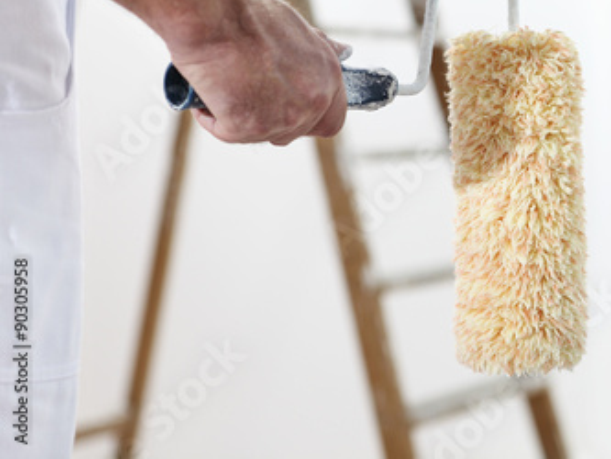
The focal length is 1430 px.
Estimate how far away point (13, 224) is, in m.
0.844
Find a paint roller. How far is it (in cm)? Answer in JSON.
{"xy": [499, 179], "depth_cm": 78.6}
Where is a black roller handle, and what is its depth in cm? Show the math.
Location: (355, 85)
Edges: (166, 90), (397, 87)
Apparent size = sqrt((397 - 166)**2 + (90 - 87)**2) = 231 px
True size ~ 12.6 cm
Distance = focal length * true size / apparent size = 1430 * 12.6 / 231 = 78.0 cm
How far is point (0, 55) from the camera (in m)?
0.838
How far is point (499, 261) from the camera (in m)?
0.787
